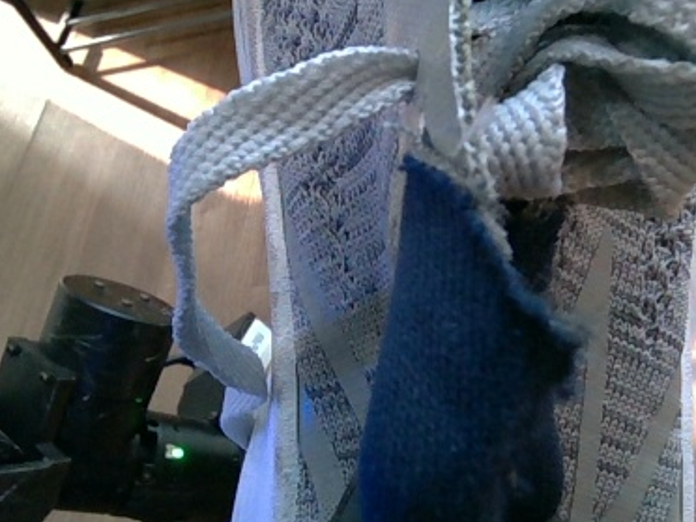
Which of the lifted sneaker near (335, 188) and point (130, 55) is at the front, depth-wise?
lifted sneaker near (335, 188)

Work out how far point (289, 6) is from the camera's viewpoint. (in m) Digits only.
0.142

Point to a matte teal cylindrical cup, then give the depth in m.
no matte teal cylindrical cup in view

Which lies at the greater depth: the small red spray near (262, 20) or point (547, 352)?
not in this picture

